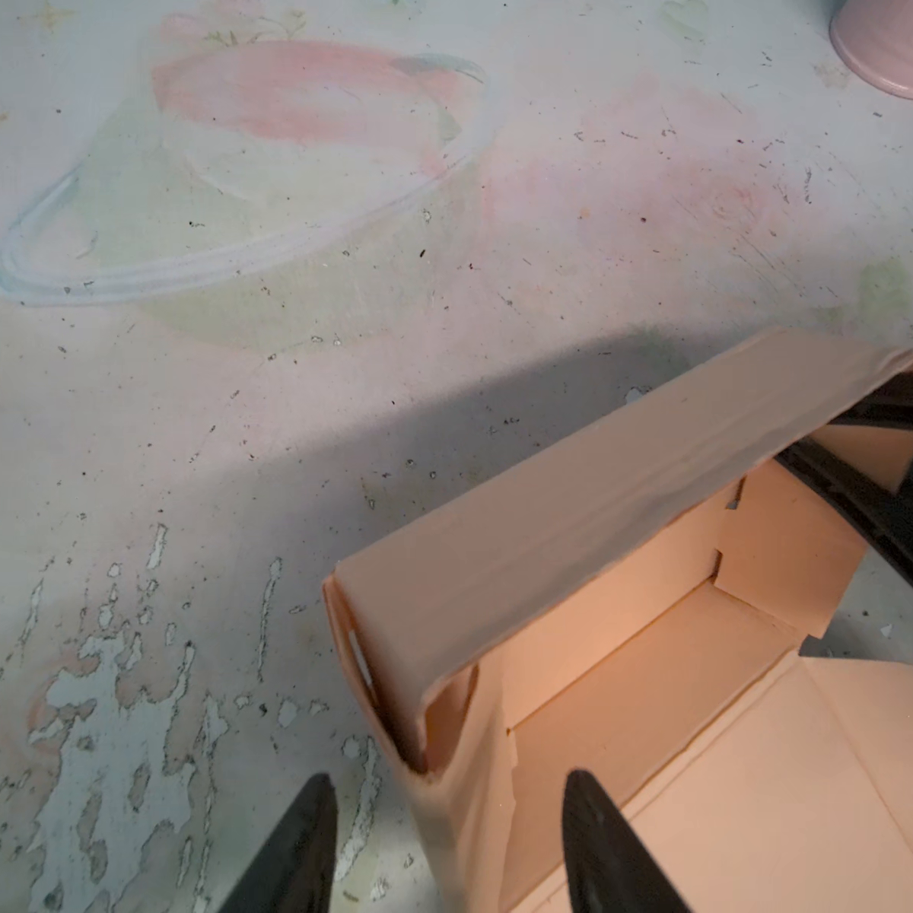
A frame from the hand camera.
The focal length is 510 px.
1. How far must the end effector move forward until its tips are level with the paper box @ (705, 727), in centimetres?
Something like 6.5 centimetres.
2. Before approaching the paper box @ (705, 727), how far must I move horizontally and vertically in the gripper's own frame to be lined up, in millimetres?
Move the gripper 93 millimetres right and 60 millimetres down.
